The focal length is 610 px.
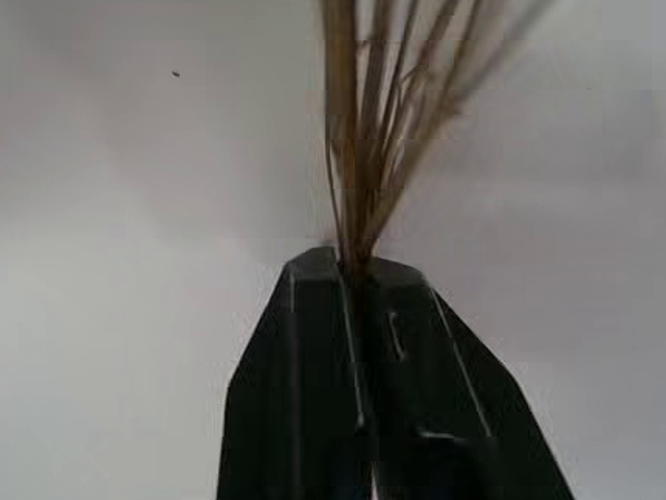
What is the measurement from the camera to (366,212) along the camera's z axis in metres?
0.097

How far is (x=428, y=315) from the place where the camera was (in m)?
0.075

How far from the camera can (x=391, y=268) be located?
8.3 centimetres

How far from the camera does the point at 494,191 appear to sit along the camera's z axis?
0.344ft

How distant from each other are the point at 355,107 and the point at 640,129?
4.9 centimetres

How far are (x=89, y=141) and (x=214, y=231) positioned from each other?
31 millimetres

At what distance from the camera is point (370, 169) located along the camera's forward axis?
0.095m

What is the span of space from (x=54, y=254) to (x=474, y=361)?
0.095 meters

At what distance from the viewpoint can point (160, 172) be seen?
0.116 meters

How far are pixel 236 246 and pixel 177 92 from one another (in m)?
0.031

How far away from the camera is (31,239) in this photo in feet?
0.419

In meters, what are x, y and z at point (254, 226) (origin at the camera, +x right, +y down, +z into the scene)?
(-0.015, -0.004, 0.115)

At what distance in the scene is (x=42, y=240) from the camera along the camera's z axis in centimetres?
12.7

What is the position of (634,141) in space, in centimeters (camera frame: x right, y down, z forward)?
(5.0, -1.8, 10.3)

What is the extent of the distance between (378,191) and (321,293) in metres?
0.028

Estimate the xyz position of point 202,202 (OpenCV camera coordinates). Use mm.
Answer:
(-25, -9, 116)

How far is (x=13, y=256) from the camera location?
13.0 cm

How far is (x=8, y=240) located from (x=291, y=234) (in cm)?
6.5
